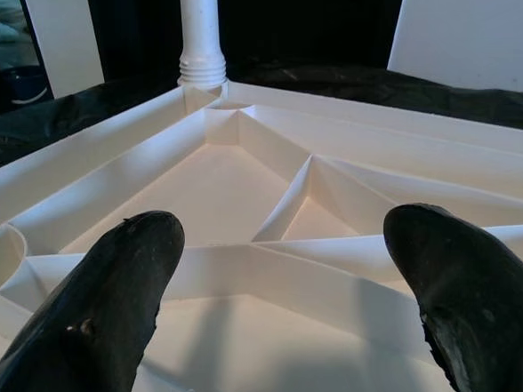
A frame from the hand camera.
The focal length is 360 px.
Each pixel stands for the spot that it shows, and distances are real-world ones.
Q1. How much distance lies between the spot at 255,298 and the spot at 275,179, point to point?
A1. About 10.9 centimetres apart.

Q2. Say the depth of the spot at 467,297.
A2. 6.9 centimetres, roughly.

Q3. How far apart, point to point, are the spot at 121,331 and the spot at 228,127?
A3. I'd say 24.9 centimetres.

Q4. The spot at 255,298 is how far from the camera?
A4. That's 17.5 centimetres.

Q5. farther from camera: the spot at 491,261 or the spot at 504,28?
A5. Looks like the spot at 504,28.

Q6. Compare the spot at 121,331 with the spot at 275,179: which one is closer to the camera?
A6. The spot at 121,331 is in front.

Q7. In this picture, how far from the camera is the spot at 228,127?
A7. Approximately 30.3 centimetres.

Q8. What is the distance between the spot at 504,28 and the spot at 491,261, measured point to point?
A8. approx 56.4 centimetres

